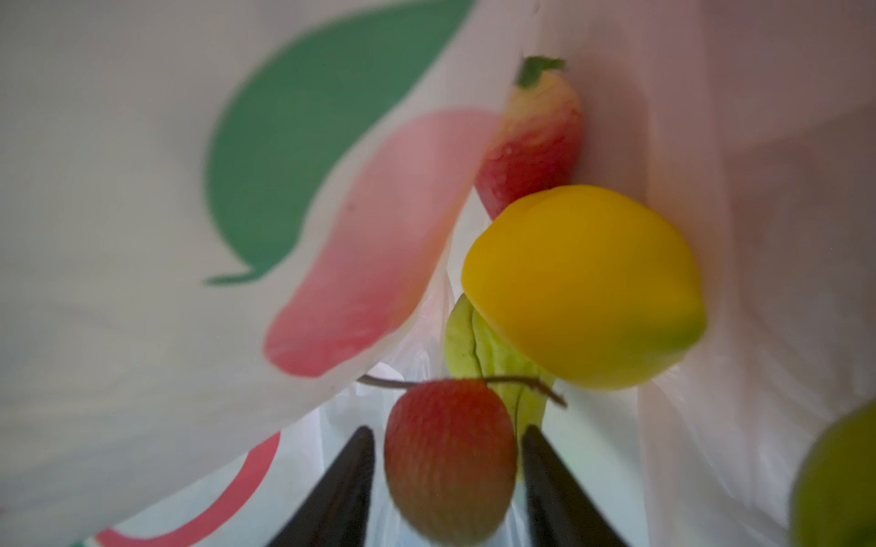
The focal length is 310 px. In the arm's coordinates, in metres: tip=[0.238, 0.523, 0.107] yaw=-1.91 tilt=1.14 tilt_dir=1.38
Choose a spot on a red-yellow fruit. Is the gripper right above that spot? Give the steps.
Red-yellow fruit: at (451, 441)
Going straight down, the gripper lands at: (442, 442)
Error right in the image ≈ 0.003 m
Error up in the image ≈ 0.004 m
Image right, in the arm's axes = (cos(yaw), sin(yaw)) = (cos(-1.91), sin(-1.91)) = (-0.333, -0.943)
Image up, in the arm's axes = (-sin(yaw), cos(yaw)) = (0.943, -0.333)
Move = error right × image right + error up × image up = 0.003 × (-0.333, -0.943) + 0.004 × (0.943, -0.333) = (0.003, -0.004) m
New position = tip + move = (0.238, 0.523) + (0.003, -0.004) = (0.241, 0.519) m
Distance to move = √(0.003² + (-0.004)²) = 0.005 m
Lined up (within 0.02 m)? 0.005 < 0.02, so yes
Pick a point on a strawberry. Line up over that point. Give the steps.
Strawberry: at (534, 151)
Going straight down, the gripper lands at: (442, 442)
Error right in the image ≈ -0.047 m, after correcting for the viewing angle (in raw pixels, the point is right of the landing spot)
Error up in the image ≈ 0.064 m
Image right, in the arm's axes = (cos(yaw), sin(yaw)) = (cos(-1.91), sin(-1.91)) = (-0.333, -0.943)
Image up, in the arm's axes = (-sin(yaw), cos(yaw)) = (0.943, -0.333)
Move = error right × image right + error up × image up = -0.047 × (-0.333, -0.943) + 0.064 × (0.943, -0.333) = (0.076, 0.023) m
New position = tip + move = (0.238, 0.523) + (0.076, 0.023) = (0.314, 0.546) m
Distance to move = √(0.076² + 0.023²) = 0.079 m
Already lined up (within 0.02 m)? 0.079 ≥ 0.02, so no
